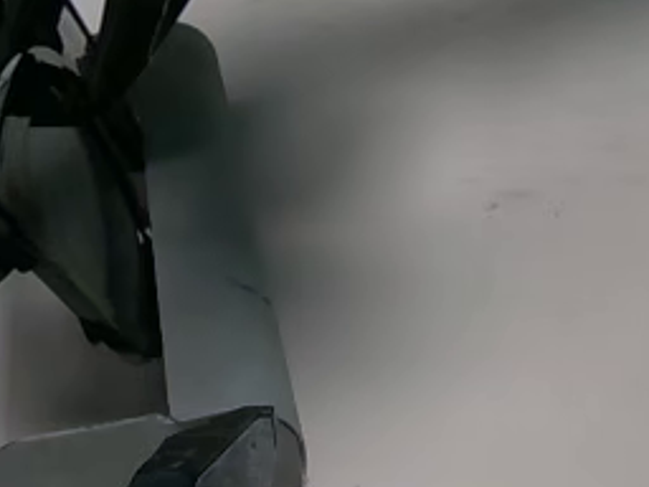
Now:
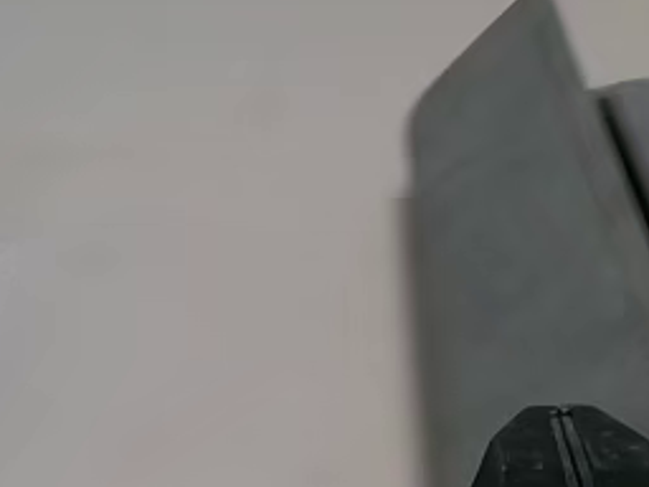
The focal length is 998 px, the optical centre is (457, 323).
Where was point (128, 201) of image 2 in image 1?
out of view
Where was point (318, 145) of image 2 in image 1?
out of view
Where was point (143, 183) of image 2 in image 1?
out of view
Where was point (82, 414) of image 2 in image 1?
out of view
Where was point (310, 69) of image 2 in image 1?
out of view
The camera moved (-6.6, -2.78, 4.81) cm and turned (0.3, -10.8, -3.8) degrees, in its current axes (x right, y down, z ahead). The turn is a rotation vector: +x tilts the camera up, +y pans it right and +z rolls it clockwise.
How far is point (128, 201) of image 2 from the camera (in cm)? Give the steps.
Match in image 1: out of view, so can't triangulate
Depth by eye ≈ 27.1 cm
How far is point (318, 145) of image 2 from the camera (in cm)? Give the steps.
Match in image 1: out of view, so can't triangulate
Depth by eye ≈ 28.1 cm
